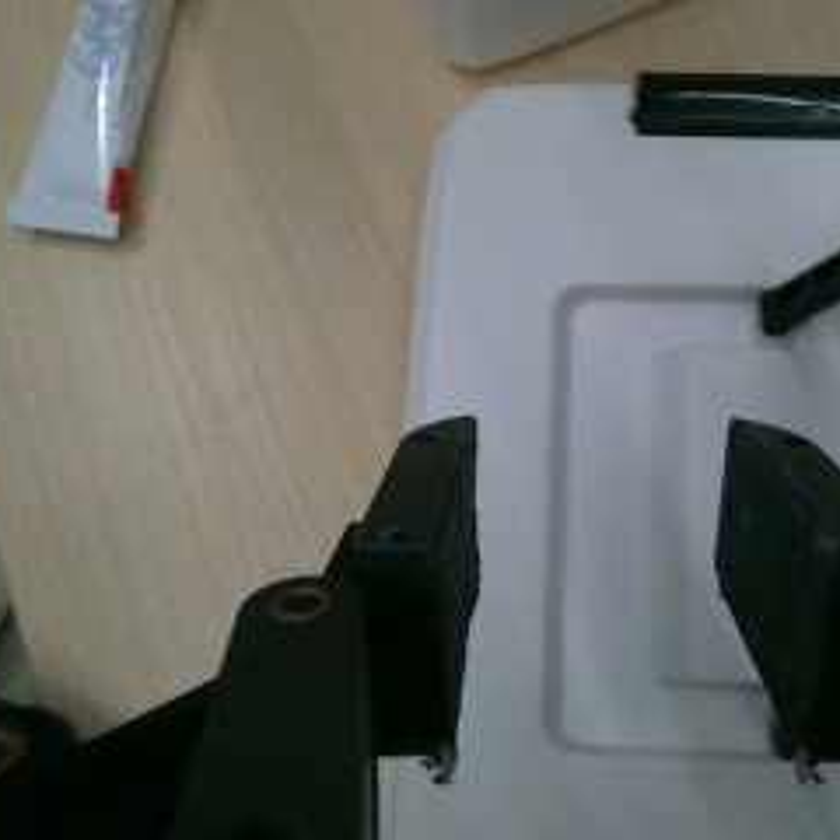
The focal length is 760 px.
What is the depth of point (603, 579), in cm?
17.7
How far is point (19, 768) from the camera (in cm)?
5.3
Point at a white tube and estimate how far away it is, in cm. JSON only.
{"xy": [75, 187], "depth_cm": 22.5}
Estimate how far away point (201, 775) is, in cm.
5.1
